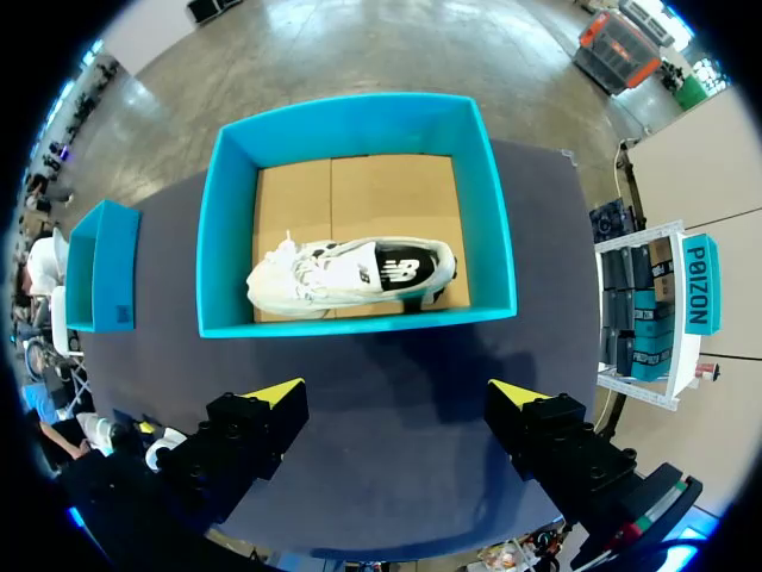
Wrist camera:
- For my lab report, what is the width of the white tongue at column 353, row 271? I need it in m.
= 0.044
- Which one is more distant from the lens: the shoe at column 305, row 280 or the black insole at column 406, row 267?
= black insole
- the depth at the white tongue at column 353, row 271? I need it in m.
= 0.272
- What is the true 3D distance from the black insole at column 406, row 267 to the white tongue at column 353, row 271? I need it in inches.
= 3.5
